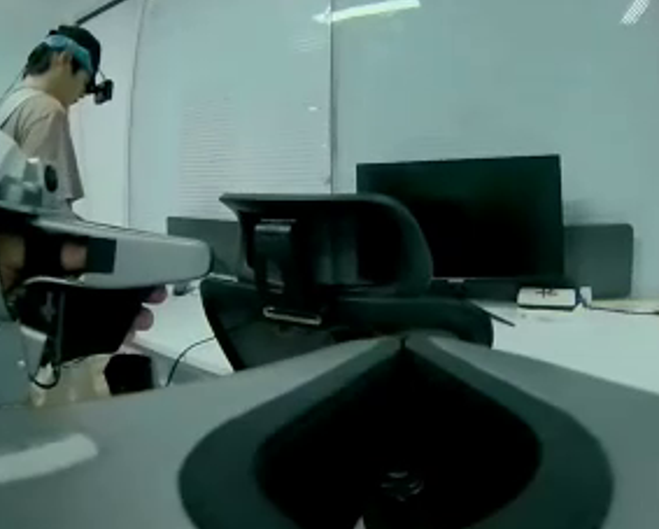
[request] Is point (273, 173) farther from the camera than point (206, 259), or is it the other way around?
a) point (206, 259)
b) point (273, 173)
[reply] b
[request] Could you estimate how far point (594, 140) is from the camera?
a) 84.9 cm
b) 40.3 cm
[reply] a
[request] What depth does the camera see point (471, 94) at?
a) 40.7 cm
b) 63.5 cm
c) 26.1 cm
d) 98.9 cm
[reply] d
